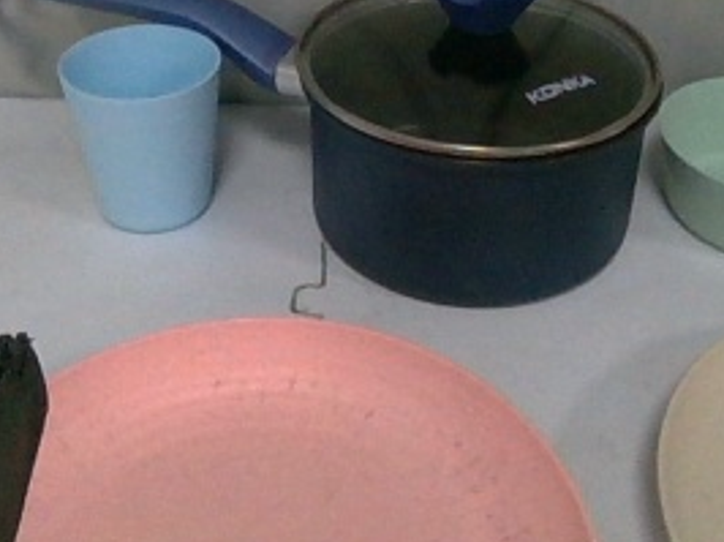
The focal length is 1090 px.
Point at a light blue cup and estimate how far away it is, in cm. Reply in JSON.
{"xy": [121, 113], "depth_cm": 49.6}
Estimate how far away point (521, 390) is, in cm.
45.9
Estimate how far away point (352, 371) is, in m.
0.441
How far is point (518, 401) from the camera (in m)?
0.455
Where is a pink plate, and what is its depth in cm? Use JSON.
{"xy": [300, 537], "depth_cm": 38.7}
